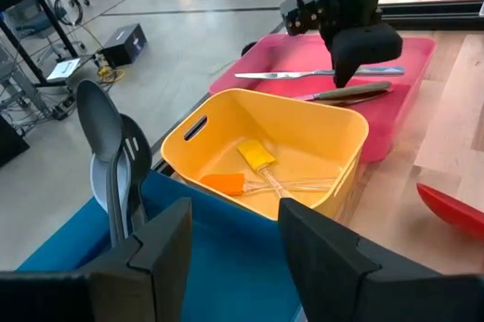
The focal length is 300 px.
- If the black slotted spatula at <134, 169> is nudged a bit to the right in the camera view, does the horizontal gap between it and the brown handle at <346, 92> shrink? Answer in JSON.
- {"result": "yes"}
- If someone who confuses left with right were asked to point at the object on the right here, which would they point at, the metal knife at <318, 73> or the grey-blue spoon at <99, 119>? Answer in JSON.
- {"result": "the grey-blue spoon"}
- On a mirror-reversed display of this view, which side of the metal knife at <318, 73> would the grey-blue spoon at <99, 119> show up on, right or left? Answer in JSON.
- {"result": "right"}
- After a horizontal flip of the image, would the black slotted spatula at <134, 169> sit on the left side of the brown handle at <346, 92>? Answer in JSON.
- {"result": "no"}
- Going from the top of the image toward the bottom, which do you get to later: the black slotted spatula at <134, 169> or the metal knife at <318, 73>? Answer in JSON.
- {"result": "the black slotted spatula"}
